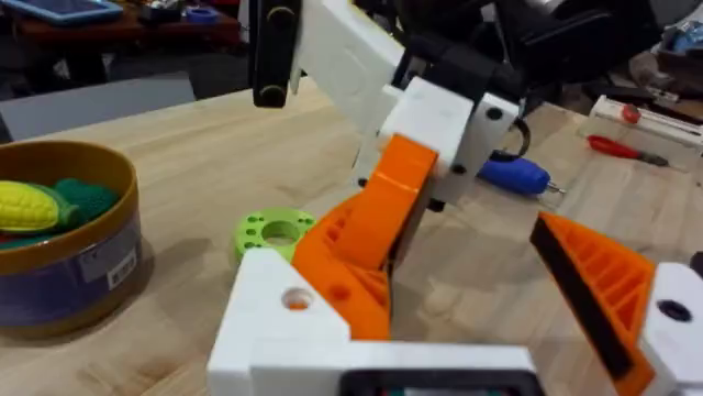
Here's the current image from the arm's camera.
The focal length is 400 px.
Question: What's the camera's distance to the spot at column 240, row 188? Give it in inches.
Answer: Around 18.6 in

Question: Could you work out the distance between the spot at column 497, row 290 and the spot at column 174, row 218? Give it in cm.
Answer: Around 33.6 cm

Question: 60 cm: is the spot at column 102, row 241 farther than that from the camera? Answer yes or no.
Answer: No

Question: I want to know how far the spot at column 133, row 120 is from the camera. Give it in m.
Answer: Around 0.574 m

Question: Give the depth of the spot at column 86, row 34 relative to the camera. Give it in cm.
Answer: Around 119.3 cm

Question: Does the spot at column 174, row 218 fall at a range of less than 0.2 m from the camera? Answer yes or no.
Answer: No

